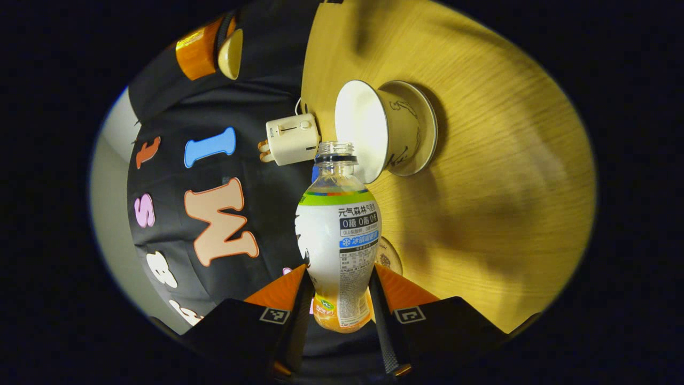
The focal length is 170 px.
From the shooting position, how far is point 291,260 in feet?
1.945

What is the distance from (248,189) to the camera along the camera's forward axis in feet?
1.975

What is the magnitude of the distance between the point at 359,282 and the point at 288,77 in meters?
0.858

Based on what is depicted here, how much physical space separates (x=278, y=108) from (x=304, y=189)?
433 millimetres

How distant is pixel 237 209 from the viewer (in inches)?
22.45

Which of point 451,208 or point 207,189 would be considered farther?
point 207,189

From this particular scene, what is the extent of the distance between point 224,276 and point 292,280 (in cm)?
67.3

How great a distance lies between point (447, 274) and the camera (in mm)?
143

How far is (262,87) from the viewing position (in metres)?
0.554

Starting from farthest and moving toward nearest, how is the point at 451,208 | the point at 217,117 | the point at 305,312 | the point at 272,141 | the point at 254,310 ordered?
the point at 217,117 → the point at 272,141 → the point at 451,208 → the point at 305,312 → the point at 254,310

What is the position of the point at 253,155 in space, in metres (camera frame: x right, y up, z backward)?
(-0.370, 0.198, -0.633)

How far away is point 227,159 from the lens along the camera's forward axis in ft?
1.974

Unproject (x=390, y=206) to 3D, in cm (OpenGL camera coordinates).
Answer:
(6.8, -1.5, -22.8)

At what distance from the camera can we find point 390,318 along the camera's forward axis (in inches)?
2.50

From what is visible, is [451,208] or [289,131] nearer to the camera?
[451,208]

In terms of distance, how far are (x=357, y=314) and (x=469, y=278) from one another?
114 millimetres

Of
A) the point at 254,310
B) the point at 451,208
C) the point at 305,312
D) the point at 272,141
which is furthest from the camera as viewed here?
the point at 272,141

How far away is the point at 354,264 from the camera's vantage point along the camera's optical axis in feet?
0.308

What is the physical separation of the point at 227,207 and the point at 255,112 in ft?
1.556

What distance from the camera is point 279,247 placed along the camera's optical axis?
592 mm

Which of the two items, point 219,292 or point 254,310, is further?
point 219,292

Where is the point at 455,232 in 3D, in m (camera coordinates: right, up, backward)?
(0.105, -0.038, -0.130)

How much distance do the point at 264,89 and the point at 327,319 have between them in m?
0.871
